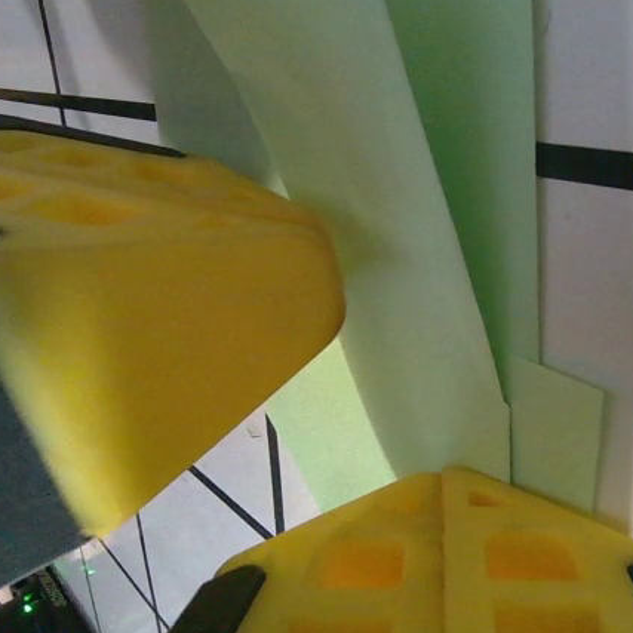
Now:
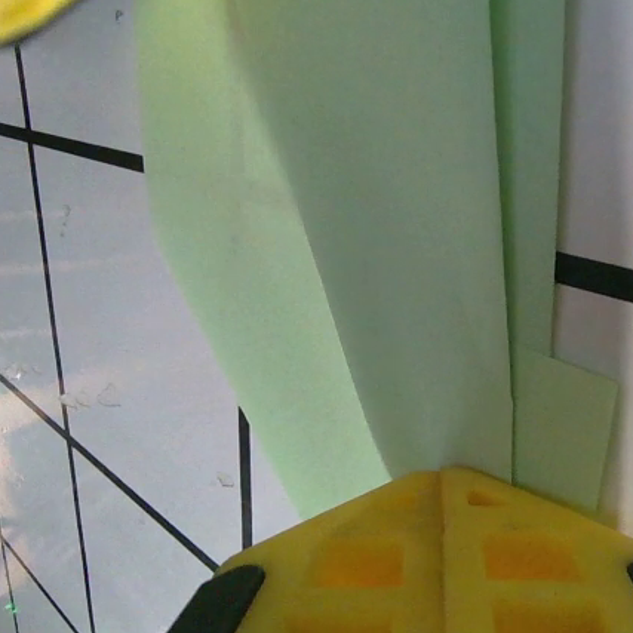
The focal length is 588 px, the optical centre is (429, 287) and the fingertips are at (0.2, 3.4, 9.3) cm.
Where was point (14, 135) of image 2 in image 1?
[47, 103]
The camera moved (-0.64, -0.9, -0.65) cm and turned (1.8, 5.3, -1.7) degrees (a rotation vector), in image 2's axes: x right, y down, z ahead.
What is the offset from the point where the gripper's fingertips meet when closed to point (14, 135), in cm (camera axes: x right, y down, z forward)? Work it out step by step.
Same point in image 1: (47, 103)
Lens distortion: small
Without the rotation = (47, 103) rotated by (-1.8, -5.3, 1.7) degrees = (-25, 99)
Parallax in x = -25 - 14 = -39 px
Pixels from centre = -25 - 429 = -454 px
Depth = (focal length × move right - pixels from centre × move ahead) / parallax = (588 × (-0.64) - (-454) × (-0.65)) / (-39) = (-376.32 - 295.1) / (-39) = -671.42 / (-39) = 17.2 cm
Right of the camera ≈ -12.3 cm
Down from the camera ≈ -4.5 cm
Offset = (right, down, depth) - fingertips = (-12.3, -4.5, 17.2) - (0.2, 3.4, 9.3) = (-12.5, -7.9, 7.9) cm
Between the fingers? no
